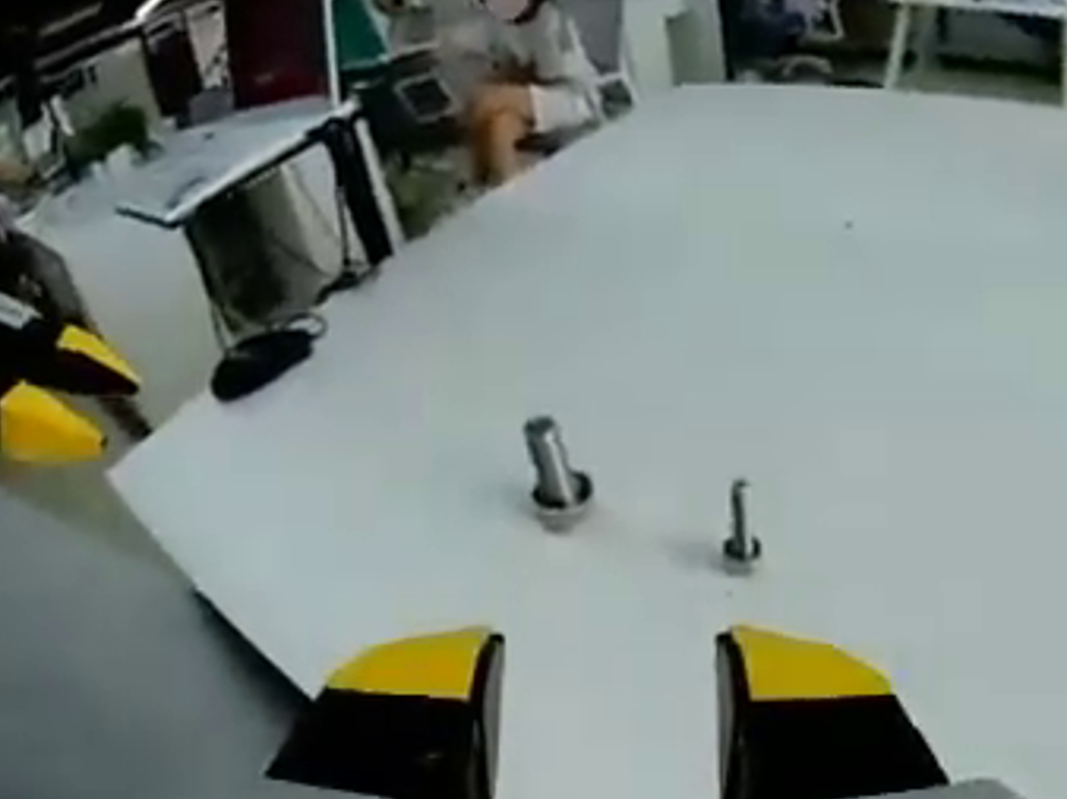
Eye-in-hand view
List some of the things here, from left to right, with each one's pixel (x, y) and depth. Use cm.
- green potted plant: [118, 127]; 325.9 cm
- white desk: [194, 168]; 74.9 cm
- black computer mouse: [263, 358]; 58.5 cm
- metal bolt: [560, 497]; 36.3 cm
- metal bolt: [740, 551]; 32.0 cm

